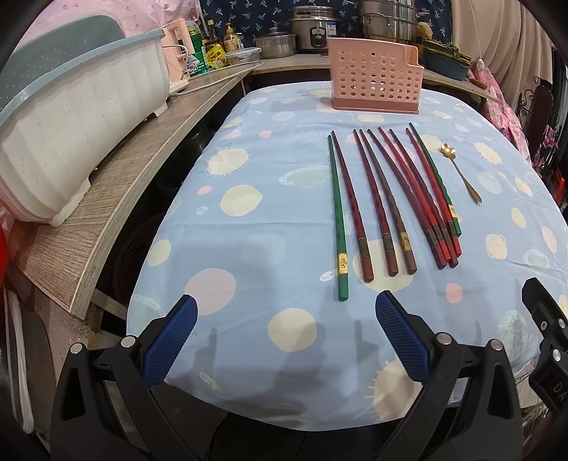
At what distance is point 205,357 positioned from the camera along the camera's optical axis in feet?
0.461

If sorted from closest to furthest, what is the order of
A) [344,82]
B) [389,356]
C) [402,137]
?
[389,356] → [402,137] → [344,82]

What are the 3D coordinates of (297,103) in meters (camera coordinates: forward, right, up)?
(0.405, 0.027, 0.267)

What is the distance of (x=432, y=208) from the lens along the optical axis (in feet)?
0.632

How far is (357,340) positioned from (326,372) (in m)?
0.032

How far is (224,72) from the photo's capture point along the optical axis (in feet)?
1.678

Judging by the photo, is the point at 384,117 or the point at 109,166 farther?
the point at 384,117

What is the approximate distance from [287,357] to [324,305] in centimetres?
4.8

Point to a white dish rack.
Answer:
(78, 117)

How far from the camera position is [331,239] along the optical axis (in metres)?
0.194

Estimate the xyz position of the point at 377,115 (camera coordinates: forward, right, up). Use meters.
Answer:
(0.336, 0.169, 0.210)

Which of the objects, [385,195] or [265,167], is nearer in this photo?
[385,195]

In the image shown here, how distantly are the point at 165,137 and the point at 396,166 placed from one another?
0.308m

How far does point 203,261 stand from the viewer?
0.197 meters

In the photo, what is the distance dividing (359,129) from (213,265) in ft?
0.952

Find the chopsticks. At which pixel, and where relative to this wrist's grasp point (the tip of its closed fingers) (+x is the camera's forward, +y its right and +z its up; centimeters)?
(390,198), offset (7.9, 11.2, 6.8)

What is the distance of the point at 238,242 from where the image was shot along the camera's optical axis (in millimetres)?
206

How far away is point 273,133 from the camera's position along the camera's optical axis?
328 millimetres

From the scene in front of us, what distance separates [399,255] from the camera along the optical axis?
17.3 cm
